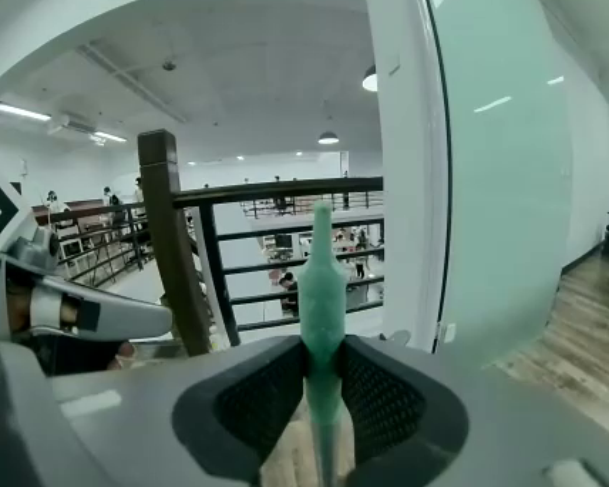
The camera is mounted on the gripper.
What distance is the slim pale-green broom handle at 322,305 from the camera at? Estimated at 93 millimetres.
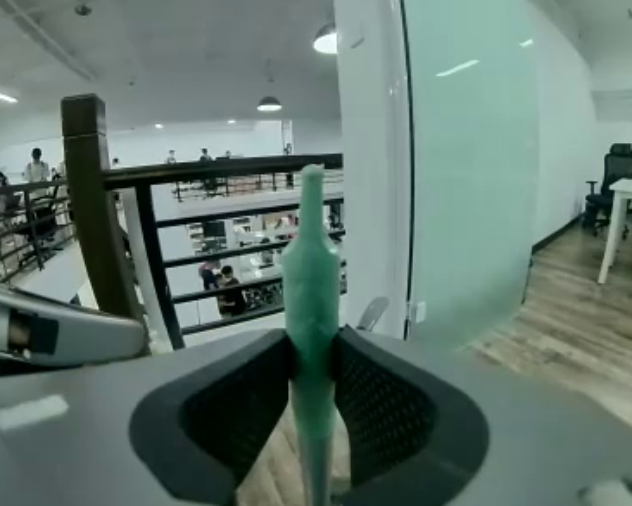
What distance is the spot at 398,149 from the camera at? Estimated at 824 millimetres.
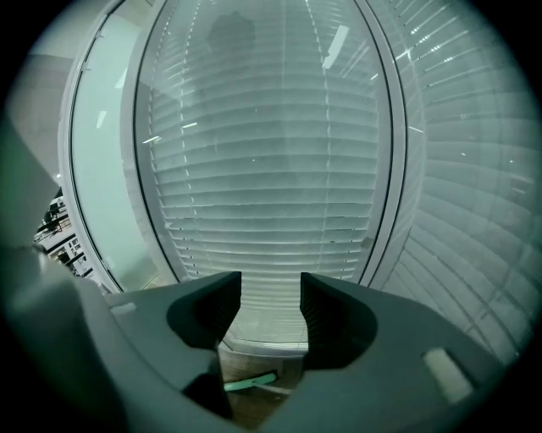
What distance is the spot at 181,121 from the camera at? Estimated at 148 millimetres.
